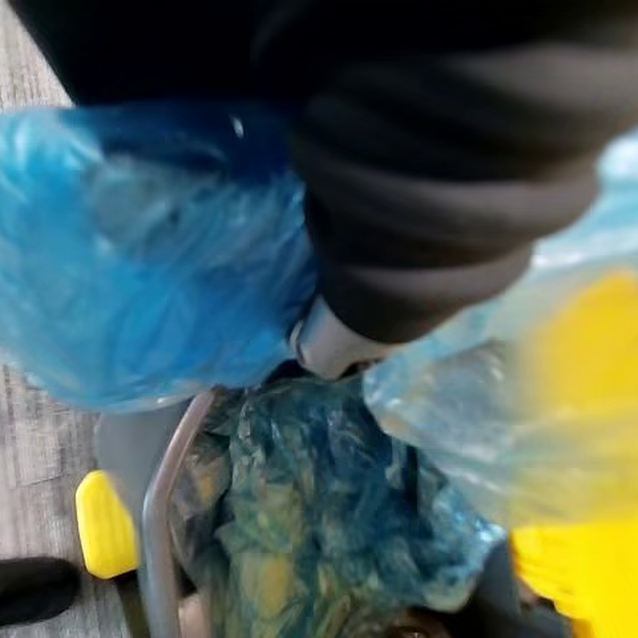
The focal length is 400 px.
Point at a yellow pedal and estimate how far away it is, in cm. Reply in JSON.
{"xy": [106, 528], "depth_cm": 48.7}
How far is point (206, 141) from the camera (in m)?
0.080
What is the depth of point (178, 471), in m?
0.187
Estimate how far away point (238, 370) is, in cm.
11.6
